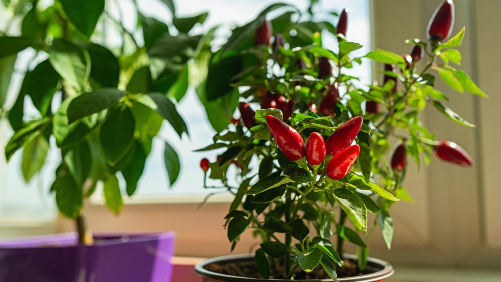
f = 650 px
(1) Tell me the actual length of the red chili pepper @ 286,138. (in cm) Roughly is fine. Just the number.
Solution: 3
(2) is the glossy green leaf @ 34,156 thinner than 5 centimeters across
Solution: yep
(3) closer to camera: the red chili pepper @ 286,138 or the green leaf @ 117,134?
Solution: red chili pepper
